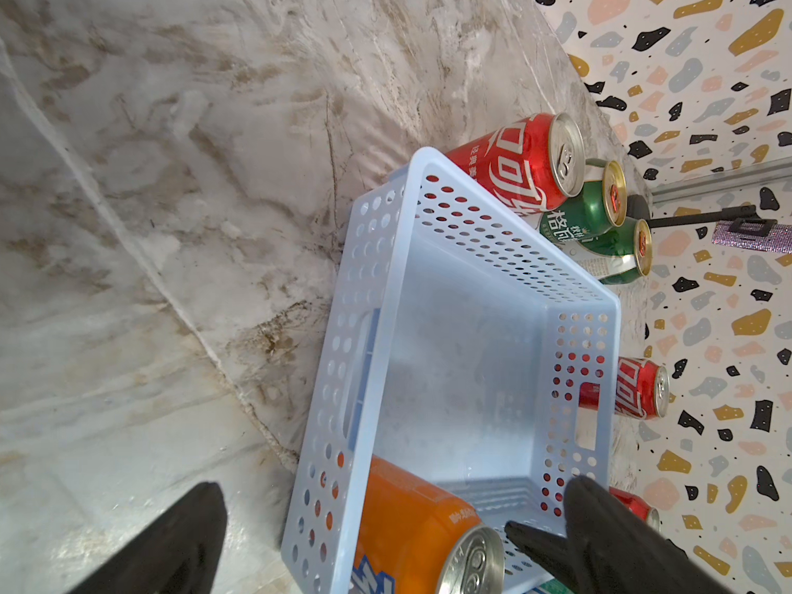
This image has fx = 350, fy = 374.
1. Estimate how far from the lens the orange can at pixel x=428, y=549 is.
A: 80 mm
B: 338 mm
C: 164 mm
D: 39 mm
C
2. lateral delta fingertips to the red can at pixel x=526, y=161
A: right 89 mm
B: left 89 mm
A
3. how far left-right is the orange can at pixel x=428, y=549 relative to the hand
Right 17 mm.
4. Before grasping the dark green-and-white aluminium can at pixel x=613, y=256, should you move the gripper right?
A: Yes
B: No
A
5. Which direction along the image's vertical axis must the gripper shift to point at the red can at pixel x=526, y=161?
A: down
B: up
B
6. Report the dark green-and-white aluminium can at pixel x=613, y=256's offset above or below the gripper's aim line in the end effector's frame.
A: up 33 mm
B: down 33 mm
B
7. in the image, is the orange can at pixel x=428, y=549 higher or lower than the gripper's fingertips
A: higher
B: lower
B
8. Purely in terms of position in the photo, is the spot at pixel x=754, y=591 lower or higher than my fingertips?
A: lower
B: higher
A
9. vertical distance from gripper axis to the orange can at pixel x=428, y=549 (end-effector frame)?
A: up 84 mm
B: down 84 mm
B
